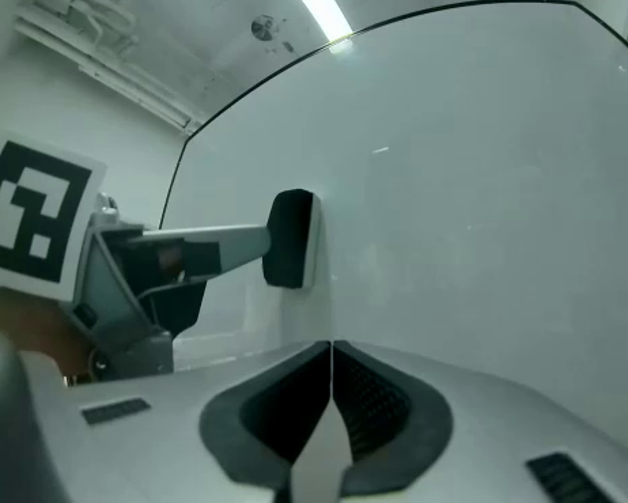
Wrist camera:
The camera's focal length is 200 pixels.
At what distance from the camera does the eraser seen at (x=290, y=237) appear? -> approx. 22.2 centimetres
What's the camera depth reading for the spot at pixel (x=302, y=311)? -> approx. 22.4 centimetres
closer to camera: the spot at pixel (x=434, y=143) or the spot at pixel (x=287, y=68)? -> the spot at pixel (x=434, y=143)
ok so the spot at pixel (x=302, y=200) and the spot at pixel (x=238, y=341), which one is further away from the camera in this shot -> the spot at pixel (x=238, y=341)
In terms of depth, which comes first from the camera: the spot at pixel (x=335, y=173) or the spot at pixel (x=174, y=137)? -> the spot at pixel (x=335, y=173)
